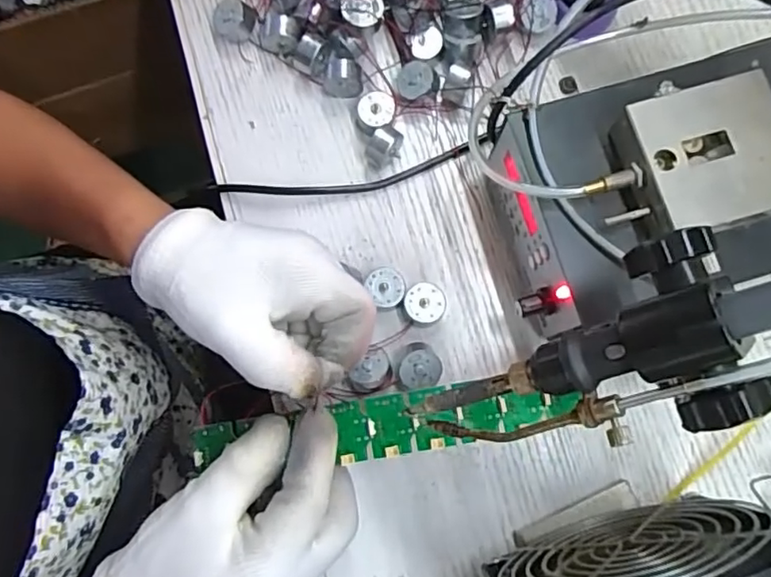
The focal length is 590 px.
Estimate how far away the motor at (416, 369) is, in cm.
32.7
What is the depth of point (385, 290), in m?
0.333
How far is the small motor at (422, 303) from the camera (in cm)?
33.8
